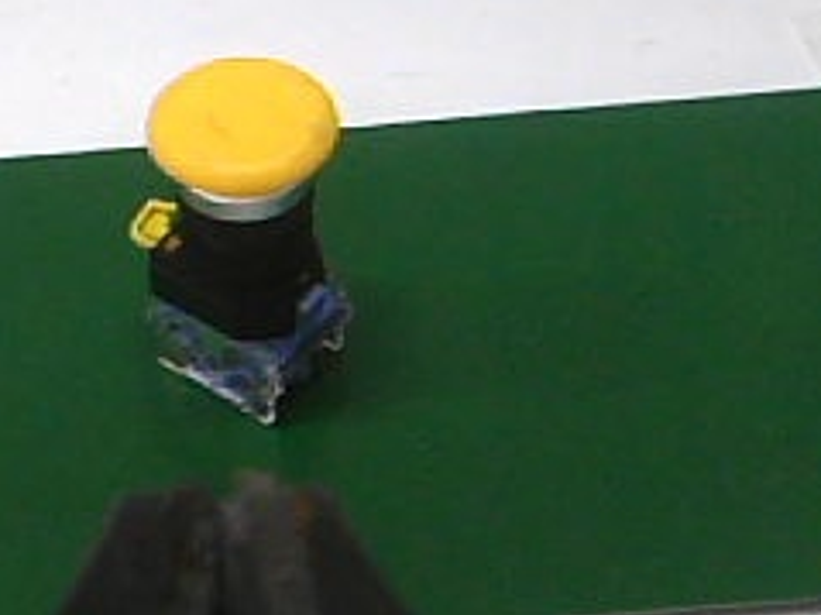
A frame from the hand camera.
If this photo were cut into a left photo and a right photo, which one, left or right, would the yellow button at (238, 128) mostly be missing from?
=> right
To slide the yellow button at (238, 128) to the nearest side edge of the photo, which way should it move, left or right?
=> left
